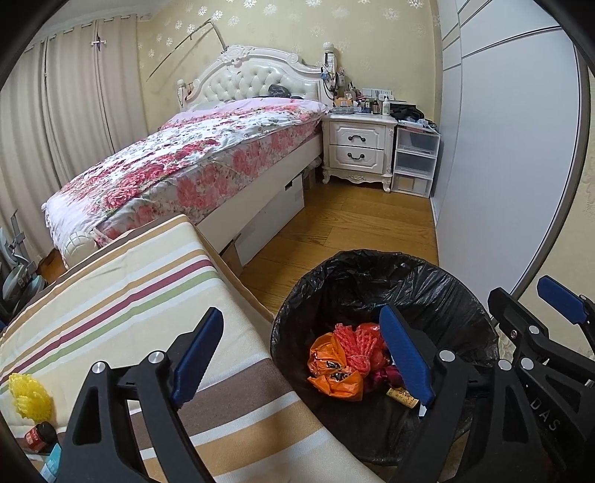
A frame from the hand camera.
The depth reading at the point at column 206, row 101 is 1.97m.
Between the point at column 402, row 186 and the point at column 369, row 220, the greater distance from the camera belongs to the point at column 402, row 186.
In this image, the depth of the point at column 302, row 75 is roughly 1.56m.
